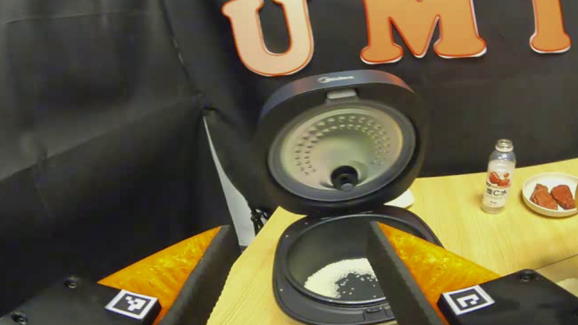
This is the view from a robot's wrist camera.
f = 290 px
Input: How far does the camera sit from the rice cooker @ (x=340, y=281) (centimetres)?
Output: about 49 cm
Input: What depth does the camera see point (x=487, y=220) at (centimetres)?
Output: about 55 cm
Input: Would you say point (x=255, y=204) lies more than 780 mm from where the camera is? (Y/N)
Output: Y
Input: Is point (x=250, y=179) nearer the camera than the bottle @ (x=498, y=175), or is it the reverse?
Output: the bottle @ (x=498, y=175)
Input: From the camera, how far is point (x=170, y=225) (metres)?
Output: about 0.95 m
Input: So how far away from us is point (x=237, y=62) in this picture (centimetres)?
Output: about 100 cm
